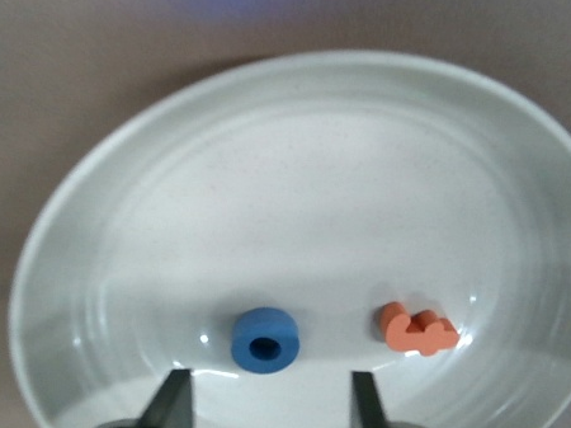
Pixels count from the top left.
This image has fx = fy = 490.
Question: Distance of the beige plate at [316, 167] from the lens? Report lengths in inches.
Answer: 6.1 inches.

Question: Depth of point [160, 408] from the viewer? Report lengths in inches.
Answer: 5.2 inches.

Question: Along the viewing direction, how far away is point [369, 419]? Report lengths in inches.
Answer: 4.9 inches.

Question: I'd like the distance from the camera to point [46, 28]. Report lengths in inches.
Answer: 5.3 inches.

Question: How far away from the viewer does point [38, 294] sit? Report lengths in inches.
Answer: 5.8 inches.

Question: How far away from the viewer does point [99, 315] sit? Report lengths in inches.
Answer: 6.7 inches.

